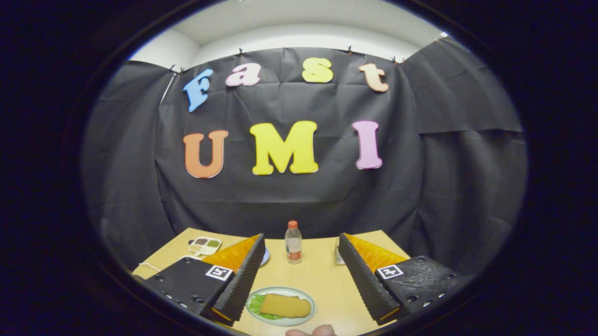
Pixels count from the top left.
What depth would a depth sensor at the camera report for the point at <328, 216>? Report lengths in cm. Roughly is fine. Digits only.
84

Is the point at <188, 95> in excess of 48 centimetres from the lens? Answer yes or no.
Yes

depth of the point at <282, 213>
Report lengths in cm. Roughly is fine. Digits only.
81

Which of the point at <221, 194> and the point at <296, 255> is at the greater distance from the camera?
point at <221, 194>

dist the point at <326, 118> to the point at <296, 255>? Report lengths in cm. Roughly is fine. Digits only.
78

